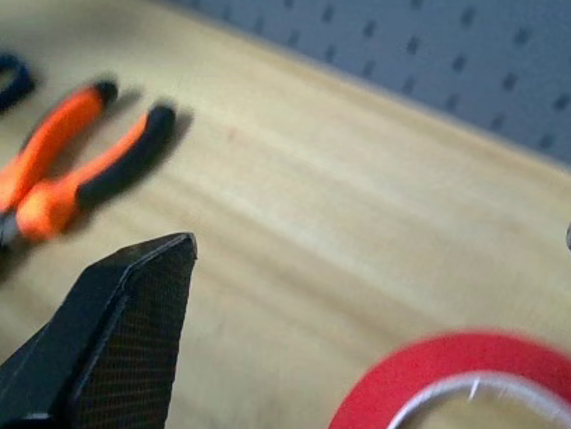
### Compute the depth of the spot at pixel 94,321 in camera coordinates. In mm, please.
69

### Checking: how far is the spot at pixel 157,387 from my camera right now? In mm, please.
84

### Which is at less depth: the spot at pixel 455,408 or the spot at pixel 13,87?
spot at pixel 455,408

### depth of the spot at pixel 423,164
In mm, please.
261

